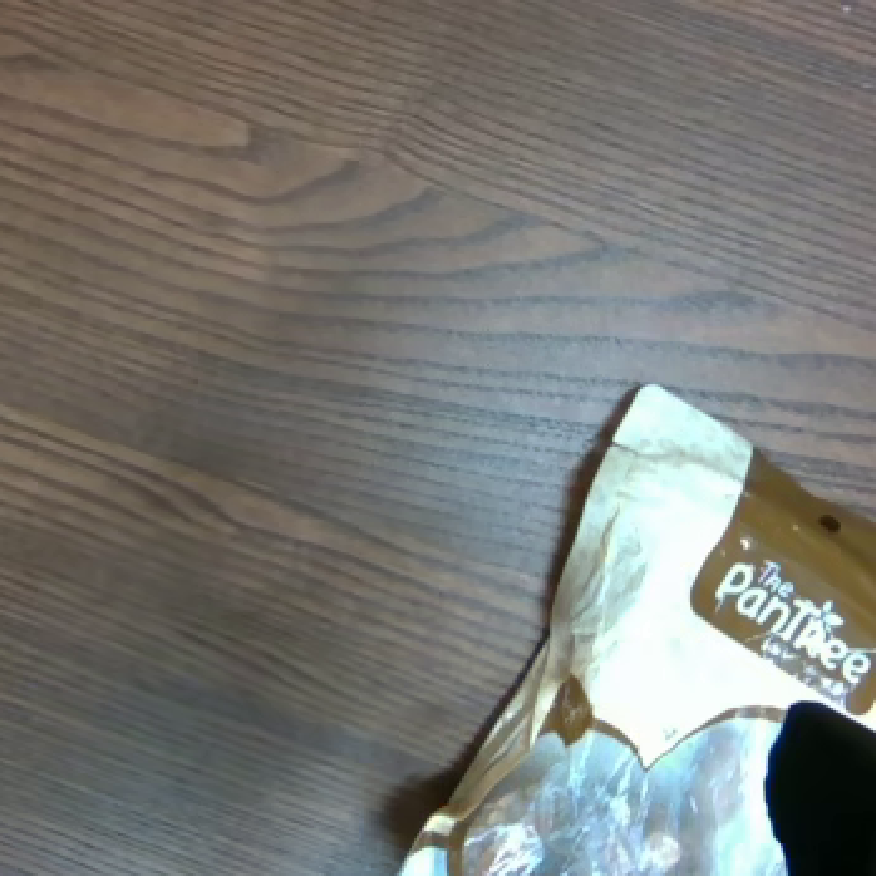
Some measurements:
* **the packet located at (x=746, y=603) left or right of hand:** Right.
* **fingertip plane to the packet located at (x=746, y=603):** 6 inches.
